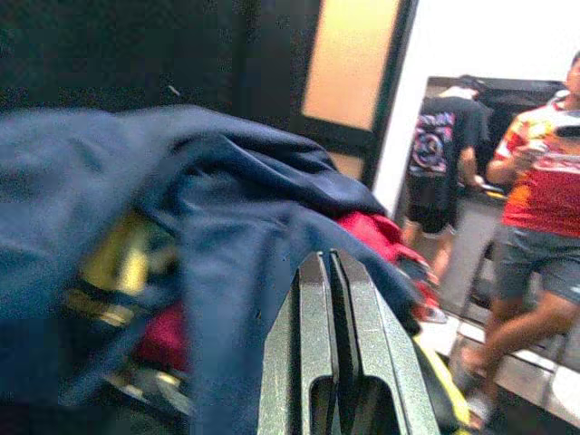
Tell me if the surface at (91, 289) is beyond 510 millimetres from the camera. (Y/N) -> N
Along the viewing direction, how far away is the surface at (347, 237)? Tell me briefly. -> 223 millimetres or so.
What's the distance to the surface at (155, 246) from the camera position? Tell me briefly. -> 230 millimetres or so.
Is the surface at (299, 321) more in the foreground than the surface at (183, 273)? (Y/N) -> Y
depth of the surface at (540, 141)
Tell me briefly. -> Approximately 1365 millimetres.
